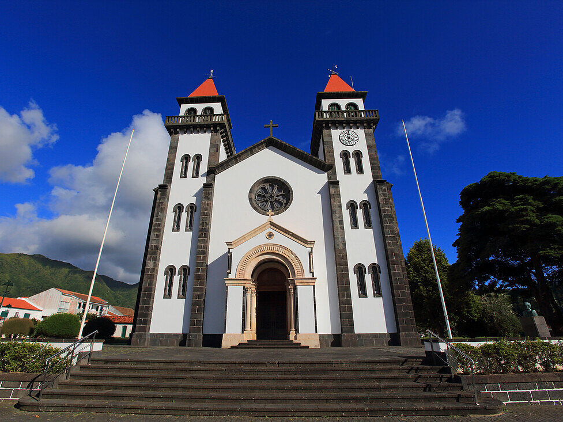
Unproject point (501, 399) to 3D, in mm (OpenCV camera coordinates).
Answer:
(5661, 4870, 7626)

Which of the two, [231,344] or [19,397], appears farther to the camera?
[231,344]

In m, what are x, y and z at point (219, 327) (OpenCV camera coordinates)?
(-3.62, 6.78, 16.60)

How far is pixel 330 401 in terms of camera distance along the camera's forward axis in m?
7.09

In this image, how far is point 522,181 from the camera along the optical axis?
20116 millimetres

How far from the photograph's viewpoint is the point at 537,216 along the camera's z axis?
17.9 m

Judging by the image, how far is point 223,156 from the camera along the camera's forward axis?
23259 millimetres

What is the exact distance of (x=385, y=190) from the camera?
1923 centimetres

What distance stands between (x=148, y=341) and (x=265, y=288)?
7.51 m

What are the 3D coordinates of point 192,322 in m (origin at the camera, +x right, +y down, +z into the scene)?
(-5.18, 6.46, 16.48)

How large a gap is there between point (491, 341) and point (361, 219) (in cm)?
1071

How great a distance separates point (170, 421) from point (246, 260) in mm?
10630

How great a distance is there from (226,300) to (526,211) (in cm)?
1888

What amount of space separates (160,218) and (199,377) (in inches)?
520

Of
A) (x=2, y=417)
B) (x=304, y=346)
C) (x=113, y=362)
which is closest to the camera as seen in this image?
(x=2, y=417)

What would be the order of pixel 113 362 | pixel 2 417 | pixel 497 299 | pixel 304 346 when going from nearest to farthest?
pixel 2 417, pixel 113 362, pixel 304 346, pixel 497 299

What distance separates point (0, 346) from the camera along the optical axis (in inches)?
314

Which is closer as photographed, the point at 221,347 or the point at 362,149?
the point at 221,347

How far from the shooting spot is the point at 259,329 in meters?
17.8

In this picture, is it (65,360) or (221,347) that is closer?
(65,360)

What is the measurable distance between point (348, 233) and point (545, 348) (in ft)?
35.4

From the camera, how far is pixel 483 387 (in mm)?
7698

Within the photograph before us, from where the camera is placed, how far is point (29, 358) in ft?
26.0
